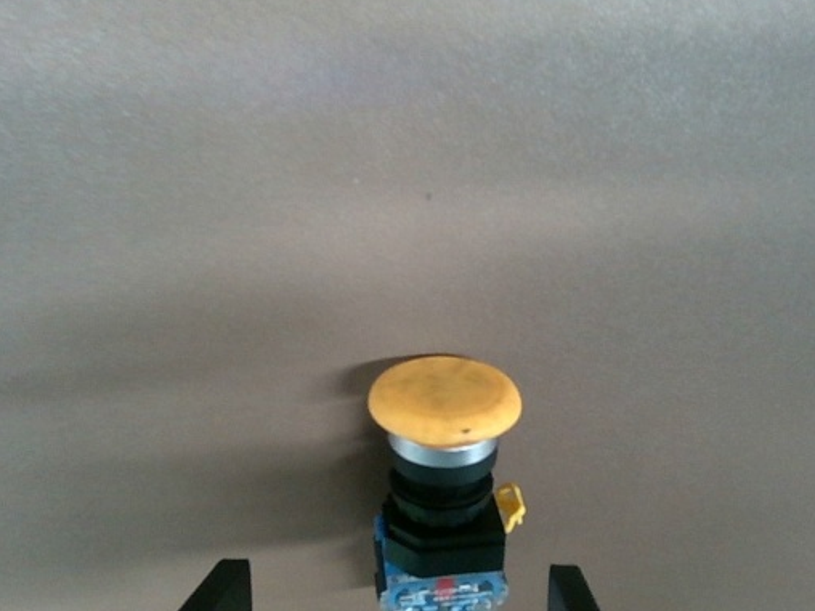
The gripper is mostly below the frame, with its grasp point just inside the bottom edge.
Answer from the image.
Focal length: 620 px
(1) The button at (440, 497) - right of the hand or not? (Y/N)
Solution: Y
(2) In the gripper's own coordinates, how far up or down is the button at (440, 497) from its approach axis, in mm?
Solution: up by 30 mm
